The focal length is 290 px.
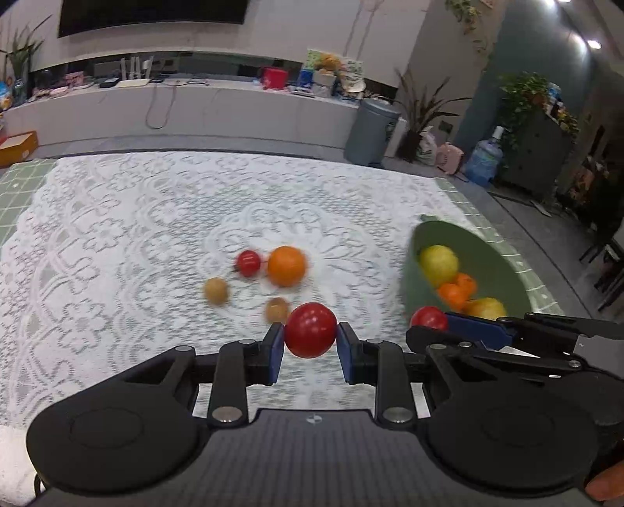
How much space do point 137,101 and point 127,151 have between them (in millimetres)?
306

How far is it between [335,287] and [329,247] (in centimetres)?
7.3

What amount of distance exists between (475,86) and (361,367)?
2.763m

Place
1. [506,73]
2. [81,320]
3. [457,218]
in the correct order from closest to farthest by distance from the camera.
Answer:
[81,320] → [457,218] → [506,73]

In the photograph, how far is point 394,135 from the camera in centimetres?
185.7

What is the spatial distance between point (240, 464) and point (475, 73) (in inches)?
109.79

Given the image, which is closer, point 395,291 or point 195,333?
point 195,333

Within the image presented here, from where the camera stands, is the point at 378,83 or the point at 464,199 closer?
the point at 464,199

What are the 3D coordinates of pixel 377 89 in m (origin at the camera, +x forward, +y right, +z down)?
(1.849, 0.474, -1.264)

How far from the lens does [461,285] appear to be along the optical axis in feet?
1.223

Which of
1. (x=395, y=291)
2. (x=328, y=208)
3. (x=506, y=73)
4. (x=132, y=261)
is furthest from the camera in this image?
(x=506, y=73)

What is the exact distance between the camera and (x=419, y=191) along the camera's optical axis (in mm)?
649

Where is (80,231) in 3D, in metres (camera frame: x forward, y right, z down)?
(0.304, -0.319, -0.040)

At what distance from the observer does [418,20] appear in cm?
145.5

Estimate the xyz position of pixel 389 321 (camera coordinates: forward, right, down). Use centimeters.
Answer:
(33.7, 9.1, 7.3)

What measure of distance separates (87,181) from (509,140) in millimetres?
2977

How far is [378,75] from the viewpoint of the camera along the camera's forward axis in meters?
1.762

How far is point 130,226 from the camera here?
33.8 cm

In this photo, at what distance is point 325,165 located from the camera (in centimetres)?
60.8

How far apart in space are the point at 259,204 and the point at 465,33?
7.911 ft

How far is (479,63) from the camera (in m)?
1.746

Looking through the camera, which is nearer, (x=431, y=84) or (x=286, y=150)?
(x=286, y=150)

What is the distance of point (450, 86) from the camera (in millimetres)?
1890
